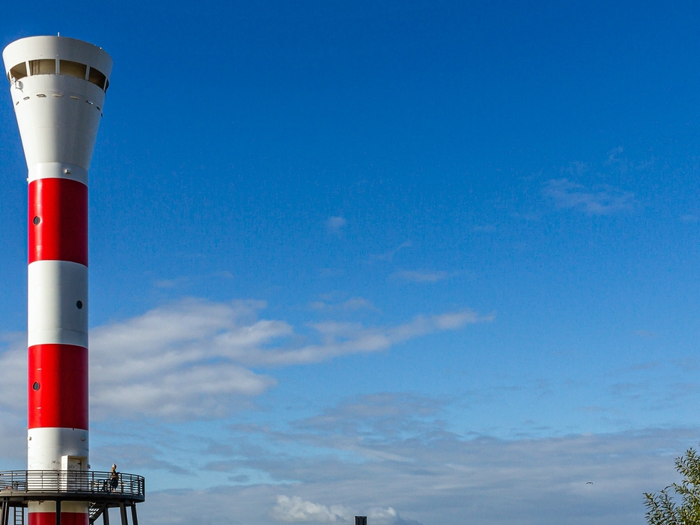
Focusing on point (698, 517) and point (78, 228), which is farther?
point (78, 228)

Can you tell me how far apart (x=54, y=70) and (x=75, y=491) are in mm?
15137

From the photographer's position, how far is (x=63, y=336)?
31993 millimetres

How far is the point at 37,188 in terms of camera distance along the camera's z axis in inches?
1305

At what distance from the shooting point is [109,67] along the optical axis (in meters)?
35.8

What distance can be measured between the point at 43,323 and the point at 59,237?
315 centimetres

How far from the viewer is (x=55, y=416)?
103 feet

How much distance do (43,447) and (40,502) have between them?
208cm

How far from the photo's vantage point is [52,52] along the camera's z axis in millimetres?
33777

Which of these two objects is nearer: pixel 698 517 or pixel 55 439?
pixel 698 517

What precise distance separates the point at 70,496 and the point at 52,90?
14.5 m

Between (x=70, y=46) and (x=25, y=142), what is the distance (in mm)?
3893

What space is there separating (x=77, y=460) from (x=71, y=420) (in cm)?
143

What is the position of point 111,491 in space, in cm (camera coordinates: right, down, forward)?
(-834, 802, 3189)

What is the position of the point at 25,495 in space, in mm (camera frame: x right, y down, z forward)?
(-10949, 7858, 30554)

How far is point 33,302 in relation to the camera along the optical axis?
32.4 metres

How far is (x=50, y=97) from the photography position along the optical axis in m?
33.6

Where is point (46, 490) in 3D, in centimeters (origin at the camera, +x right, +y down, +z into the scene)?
(-1029, 772, 3067)

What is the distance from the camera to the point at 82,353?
32439mm

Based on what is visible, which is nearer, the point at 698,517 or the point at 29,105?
the point at 698,517

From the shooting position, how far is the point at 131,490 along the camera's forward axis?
32.6 meters
